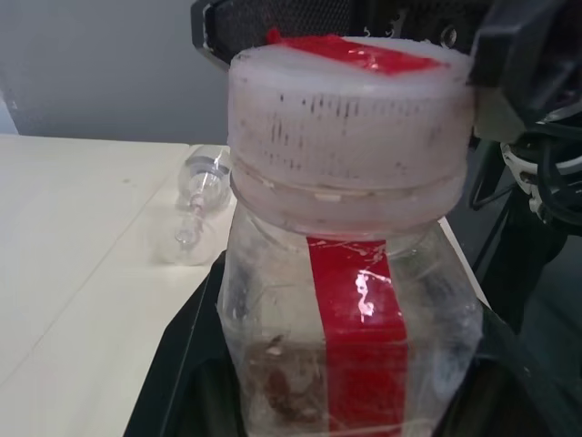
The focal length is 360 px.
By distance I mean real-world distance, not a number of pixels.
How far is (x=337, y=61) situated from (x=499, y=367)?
0.188 ft

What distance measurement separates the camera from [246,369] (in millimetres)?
60

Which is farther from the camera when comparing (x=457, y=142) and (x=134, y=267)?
(x=134, y=267)

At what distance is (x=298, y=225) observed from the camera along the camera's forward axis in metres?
0.060

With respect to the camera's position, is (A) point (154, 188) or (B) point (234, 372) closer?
(B) point (234, 372)

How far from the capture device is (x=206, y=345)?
0.061 metres

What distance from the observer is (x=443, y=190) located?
6.1 centimetres

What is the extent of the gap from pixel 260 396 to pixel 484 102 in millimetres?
63

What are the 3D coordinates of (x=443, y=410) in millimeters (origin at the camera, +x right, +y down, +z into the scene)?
(27, 33, 63)

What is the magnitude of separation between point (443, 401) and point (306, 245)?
0.036m

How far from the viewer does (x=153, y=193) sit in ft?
1.581

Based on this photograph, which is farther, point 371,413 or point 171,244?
point 171,244

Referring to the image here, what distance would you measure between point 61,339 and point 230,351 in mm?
303

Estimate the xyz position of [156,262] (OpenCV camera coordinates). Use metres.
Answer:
(-0.140, 0.044, 0.375)

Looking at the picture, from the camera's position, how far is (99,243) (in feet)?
1.294

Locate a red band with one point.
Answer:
[359, 338]

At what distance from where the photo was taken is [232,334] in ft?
0.202

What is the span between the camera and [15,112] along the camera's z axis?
696 mm

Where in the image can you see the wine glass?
[195,214]
